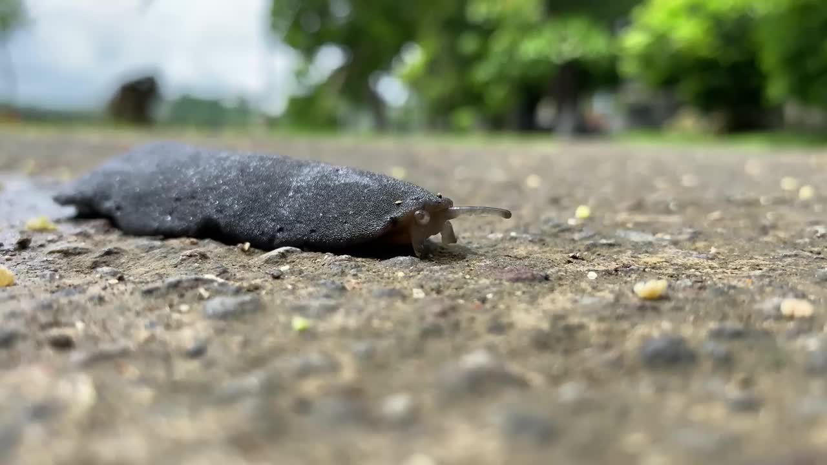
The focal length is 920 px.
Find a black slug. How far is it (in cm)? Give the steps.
Location: (262, 201)
Edges: (61, 191), (507, 217)
Size in the image = √((507 − 61)² + (217 − 191)²) = 447 px
Actual size ≈ 5.3 cm
Depth = focal length × actual size / size in the image = 920 × 5.3 / 447 = 10.9 cm
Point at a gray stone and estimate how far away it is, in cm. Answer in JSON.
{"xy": [232, 306], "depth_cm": 8.4}
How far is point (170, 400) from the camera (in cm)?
6.9
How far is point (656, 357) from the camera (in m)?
0.074
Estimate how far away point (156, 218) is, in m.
0.116
